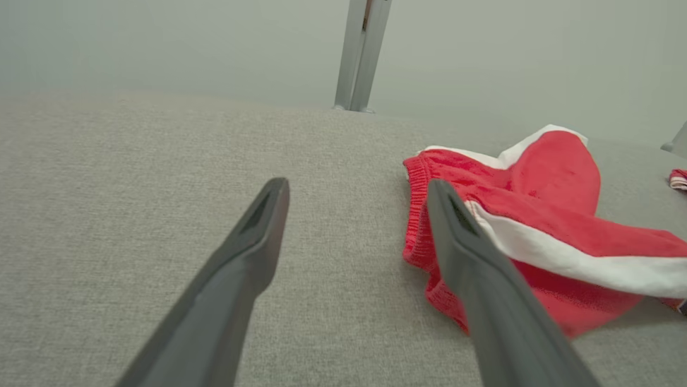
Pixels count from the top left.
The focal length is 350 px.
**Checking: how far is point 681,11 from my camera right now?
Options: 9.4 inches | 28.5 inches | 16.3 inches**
28.5 inches

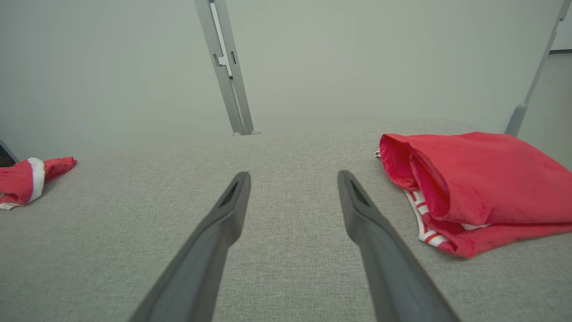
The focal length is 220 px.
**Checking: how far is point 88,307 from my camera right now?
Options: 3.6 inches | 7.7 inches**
7.7 inches

